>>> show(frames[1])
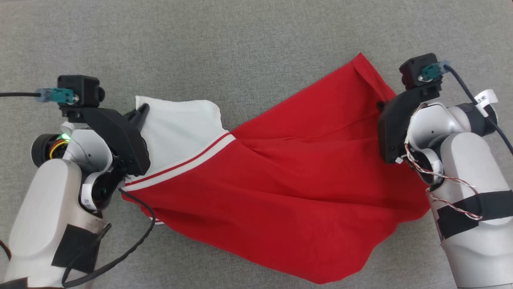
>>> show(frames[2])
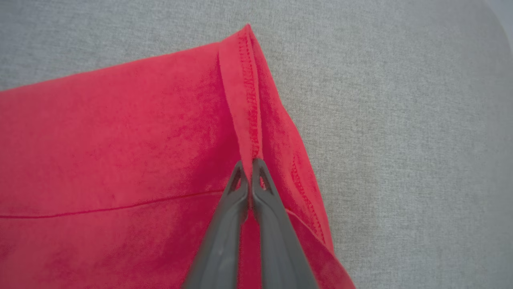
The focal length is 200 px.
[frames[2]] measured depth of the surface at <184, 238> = 0.107 m
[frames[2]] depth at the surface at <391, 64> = 0.157 m
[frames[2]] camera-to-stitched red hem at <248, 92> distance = 0.114 m
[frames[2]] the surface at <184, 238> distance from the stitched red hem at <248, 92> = 0.089 m
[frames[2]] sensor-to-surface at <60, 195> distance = 0.101 m
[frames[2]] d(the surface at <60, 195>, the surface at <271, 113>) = 0.125 m
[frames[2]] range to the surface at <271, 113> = 0.120 m
